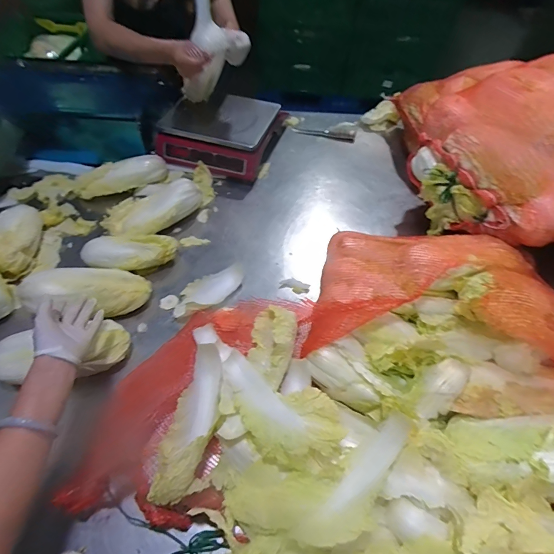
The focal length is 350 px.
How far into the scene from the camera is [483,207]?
693 mm

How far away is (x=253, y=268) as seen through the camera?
0.809 metres

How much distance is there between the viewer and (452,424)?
565 mm

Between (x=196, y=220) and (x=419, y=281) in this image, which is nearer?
(x=419, y=281)

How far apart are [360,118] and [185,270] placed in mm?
787

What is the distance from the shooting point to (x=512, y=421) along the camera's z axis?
0.543 metres

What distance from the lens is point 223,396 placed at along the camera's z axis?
609 millimetres

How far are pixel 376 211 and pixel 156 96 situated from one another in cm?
70.7

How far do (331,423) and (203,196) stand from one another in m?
0.644

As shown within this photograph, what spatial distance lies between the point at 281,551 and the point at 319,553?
0.053 meters

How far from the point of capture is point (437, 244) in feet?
2.227

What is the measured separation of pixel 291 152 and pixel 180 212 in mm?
412

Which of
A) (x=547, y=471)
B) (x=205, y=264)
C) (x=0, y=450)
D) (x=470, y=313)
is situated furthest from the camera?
(x=205, y=264)

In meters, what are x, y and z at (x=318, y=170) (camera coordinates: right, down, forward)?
(0.120, -0.310, 1.030)

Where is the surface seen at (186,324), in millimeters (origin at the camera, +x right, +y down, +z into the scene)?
(-184, 97, 717)

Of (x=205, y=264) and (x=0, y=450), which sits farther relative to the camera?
(x=205, y=264)

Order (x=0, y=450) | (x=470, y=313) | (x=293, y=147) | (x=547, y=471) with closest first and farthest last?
(x=0, y=450) → (x=547, y=471) → (x=470, y=313) → (x=293, y=147)

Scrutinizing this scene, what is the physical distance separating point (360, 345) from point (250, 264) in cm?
32.2

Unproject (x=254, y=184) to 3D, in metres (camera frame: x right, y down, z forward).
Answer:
(-0.061, -0.254, 0.978)

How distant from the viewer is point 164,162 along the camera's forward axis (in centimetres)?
97.3

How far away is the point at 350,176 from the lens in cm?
103.0

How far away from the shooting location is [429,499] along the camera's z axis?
49.2 centimetres
